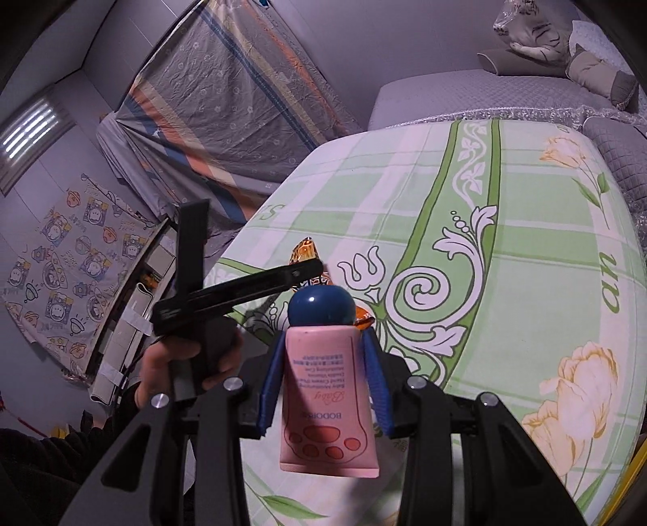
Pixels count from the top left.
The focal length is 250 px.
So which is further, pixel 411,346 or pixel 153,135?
pixel 153,135

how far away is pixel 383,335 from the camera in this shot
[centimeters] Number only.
22.5

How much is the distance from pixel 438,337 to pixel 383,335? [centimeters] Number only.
5.2

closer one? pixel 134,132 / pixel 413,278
pixel 413,278

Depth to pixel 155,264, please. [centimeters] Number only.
206.6

